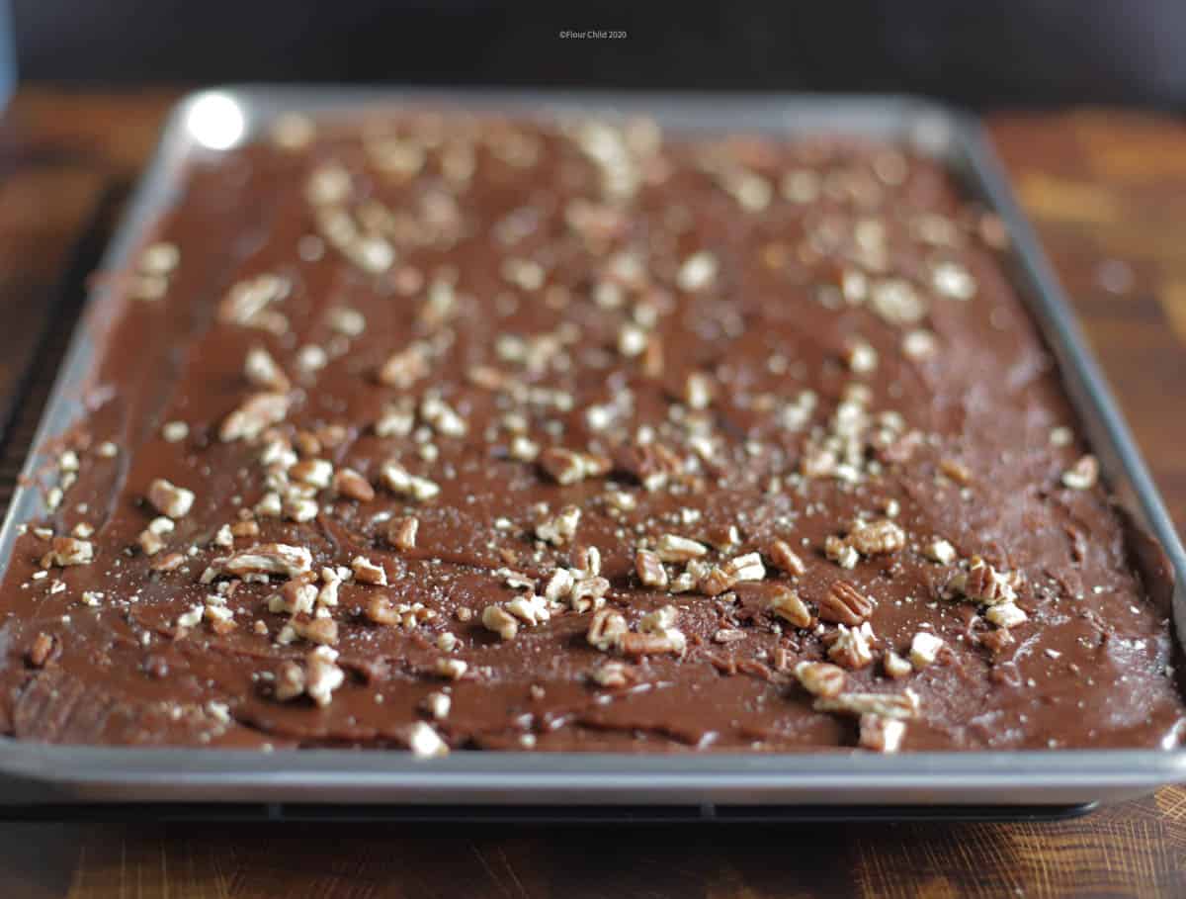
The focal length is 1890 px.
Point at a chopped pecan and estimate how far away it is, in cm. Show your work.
Pixel: (873, 704)
Edges: (814, 703), (918, 704)
Size in pixels = sqrt((918 - 814)^2 + (704 - 703)^2) = 104 px
True size: about 2.8 cm
Distance from the camera = focal length * true size / size in pixels = 1890 * 2.8 / 104 = 50.9 cm
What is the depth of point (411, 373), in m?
0.637
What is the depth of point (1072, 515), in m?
0.589
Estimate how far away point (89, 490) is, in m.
0.578
